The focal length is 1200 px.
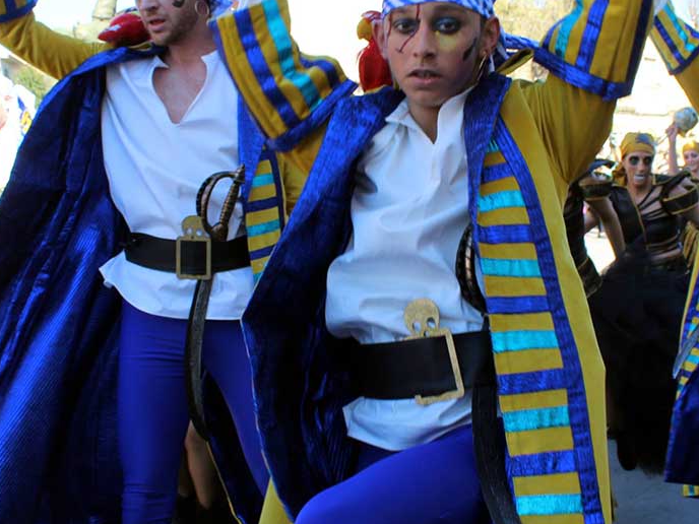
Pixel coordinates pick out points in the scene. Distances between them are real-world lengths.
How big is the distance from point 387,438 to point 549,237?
0.51 m

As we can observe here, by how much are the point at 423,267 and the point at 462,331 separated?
0.15 meters

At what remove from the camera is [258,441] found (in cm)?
318

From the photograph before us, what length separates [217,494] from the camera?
16.9ft

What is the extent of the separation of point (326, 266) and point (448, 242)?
0.29m

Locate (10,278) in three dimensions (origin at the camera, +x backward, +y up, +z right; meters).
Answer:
(-3.53, -0.05, -1.00)

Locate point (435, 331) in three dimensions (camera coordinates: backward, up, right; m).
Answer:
(-2.34, -0.14, 0.17)

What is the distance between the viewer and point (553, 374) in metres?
2.21

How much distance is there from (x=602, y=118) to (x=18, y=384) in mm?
1888

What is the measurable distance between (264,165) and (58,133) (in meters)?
0.72

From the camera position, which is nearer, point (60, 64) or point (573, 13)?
point (573, 13)

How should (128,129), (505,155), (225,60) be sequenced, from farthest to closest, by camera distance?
(128,129) > (225,60) > (505,155)

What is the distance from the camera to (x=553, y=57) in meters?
2.36

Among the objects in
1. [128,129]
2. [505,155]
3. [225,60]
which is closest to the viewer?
[505,155]

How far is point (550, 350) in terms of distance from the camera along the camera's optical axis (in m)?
2.22

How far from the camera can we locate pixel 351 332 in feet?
8.14

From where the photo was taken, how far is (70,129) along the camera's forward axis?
3535 mm

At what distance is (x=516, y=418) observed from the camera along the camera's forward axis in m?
2.21

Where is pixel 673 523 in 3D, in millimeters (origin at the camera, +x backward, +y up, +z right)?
(-5680, -1232, 1525)

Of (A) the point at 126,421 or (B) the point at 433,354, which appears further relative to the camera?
(A) the point at 126,421

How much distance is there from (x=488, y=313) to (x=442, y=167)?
0.31 m

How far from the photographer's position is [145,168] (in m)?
3.38

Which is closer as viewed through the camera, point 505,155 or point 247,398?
point 505,155
